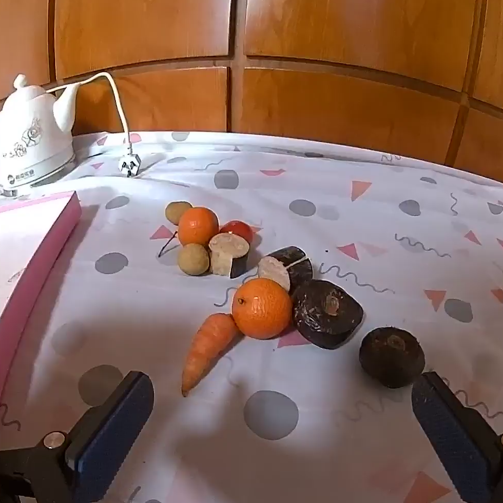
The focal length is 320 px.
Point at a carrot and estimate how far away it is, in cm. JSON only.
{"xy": [215, 334], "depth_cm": 18.8}
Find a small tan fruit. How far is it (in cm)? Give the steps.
Location: (192, 260)
Endpoints: (193, 243), (193, 275)
Size in the image = 275 - 243 = 32 px
Actual size ≈ 2.5 cm
Depth = focal length × actual size / size in the image = 320 × 2.5 / 32 = 25.0 cm
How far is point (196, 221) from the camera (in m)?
0.257
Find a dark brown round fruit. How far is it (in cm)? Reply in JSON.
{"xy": [392, 357], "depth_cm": 17.9}
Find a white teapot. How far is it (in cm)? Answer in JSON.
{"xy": [33, 123], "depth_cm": 32.6}
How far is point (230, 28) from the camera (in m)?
0.376
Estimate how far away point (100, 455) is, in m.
0.065
